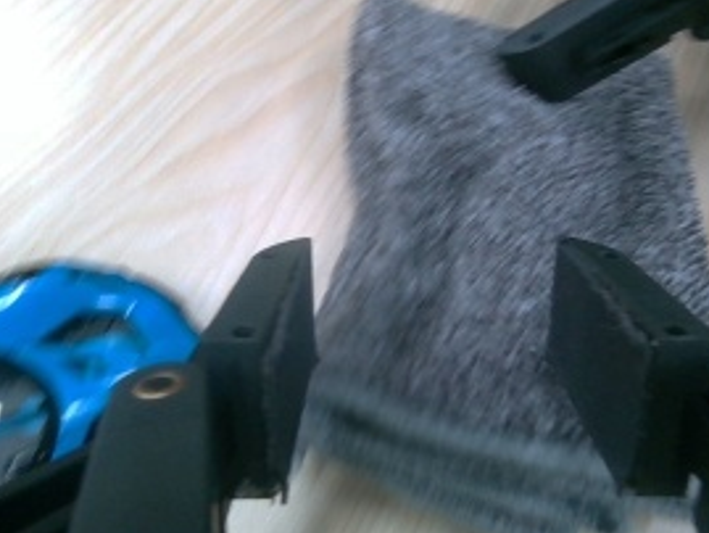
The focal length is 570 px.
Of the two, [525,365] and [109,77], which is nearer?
[525,365]

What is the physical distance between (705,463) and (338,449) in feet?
0.253

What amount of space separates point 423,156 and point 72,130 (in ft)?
0.357

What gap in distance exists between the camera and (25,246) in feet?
0.527

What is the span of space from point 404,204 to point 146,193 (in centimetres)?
7.6

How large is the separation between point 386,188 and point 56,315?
8.8cm

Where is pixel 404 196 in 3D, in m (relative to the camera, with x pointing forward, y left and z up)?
(0.160, -0.014, 0.020)

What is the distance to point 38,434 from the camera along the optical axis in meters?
0.117

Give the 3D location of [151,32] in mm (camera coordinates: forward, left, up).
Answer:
(200, 71, 82)

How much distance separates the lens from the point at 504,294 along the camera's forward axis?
13.8 centimetres

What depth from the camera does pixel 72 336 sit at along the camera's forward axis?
0.128m

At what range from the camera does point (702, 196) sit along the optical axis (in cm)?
18.2

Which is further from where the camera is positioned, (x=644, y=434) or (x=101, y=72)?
(x=101, y=72)

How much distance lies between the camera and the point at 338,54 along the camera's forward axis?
0.658ft

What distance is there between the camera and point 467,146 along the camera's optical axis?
0.547 ft

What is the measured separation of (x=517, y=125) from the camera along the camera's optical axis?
17.1cm

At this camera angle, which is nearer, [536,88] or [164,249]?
[536,88]

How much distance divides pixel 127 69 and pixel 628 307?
0.177 meters

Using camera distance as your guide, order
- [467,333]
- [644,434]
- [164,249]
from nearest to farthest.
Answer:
[644,434], [467,333], [164,249]

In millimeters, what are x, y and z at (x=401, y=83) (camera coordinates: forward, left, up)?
(176, -15, 57)

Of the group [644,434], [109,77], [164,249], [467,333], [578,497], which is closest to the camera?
[644,434]

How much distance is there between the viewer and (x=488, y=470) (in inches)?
4.18

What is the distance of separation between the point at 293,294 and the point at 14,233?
0.118 metres
